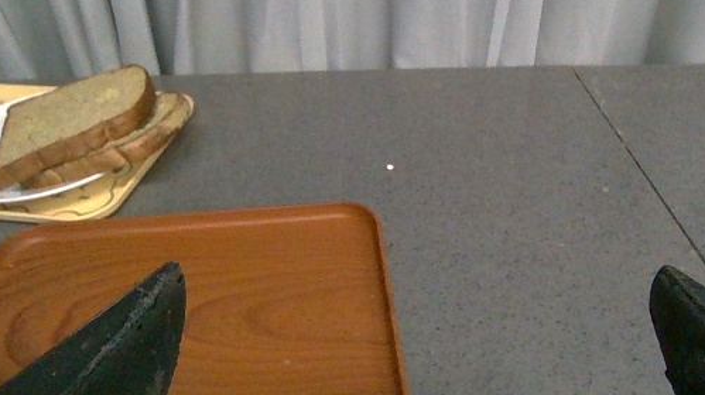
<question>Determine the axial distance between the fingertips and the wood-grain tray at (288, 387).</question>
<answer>15.0 centimeters along the approach axis.</answer>
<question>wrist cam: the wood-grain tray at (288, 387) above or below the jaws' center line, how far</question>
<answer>Around 22.5 centimeters down, I think.</answer>
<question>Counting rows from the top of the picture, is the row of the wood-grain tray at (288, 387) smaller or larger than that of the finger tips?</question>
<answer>The row number is larger for the wood-grain tray at (288, 387).</answer>
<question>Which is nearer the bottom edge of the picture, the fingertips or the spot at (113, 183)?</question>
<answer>The fingertips are nearer the bottom of the picture than the spot at (113, 183).</answer>
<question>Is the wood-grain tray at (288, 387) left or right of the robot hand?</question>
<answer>Left!</answer>
